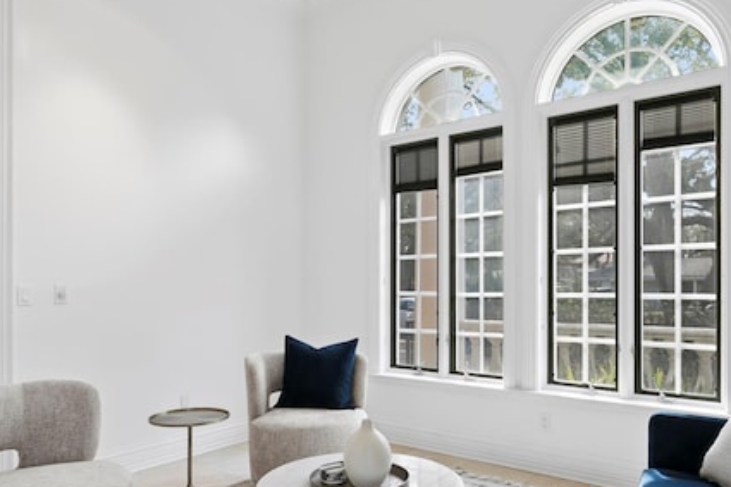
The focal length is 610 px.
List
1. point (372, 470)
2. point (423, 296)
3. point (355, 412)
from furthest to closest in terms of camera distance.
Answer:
point (423, 296) → point (355, 412) → point (372, 470)

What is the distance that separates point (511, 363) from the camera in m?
3.98

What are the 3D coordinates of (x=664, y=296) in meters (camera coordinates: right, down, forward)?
(1.81, 0.32, 3.56)

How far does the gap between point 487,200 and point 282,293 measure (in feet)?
6.03

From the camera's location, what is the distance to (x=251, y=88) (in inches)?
193

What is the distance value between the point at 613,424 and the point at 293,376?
193 cm

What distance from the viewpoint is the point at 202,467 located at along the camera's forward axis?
3.96 m

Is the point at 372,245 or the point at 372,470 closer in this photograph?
the point at 372,470

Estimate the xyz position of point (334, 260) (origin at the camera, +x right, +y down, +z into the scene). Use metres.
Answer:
(-0.25, 0.15, 5.04)

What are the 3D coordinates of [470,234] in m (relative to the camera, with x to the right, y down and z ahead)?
(0.77, -0.06, 4.44)

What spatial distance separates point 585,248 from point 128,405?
3123 millimetres

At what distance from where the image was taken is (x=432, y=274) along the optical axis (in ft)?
15.2

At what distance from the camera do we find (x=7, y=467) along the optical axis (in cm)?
340

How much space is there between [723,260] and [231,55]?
3.66 metres

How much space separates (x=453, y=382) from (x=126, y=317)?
2.24 metres

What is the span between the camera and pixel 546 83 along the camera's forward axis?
4.03 metres

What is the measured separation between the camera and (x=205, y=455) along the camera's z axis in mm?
4252

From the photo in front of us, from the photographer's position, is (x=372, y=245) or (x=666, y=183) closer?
(x=666, y=183)

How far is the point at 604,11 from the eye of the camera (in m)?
3.76

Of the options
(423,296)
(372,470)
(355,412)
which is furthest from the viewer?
(423,296)

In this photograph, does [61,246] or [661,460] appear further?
[61,246]

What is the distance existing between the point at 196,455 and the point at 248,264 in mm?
1457

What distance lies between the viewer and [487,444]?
4.00m
